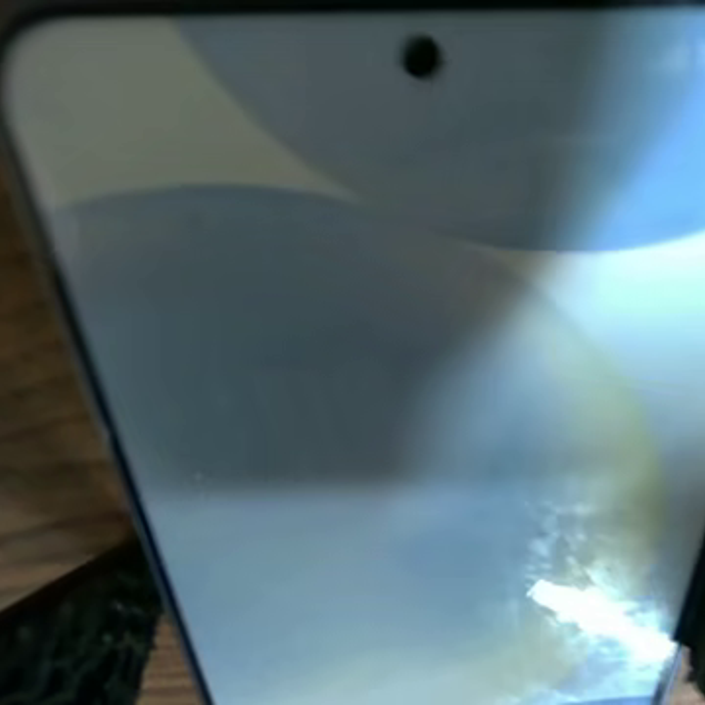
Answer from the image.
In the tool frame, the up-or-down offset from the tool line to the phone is 0.057 m up.
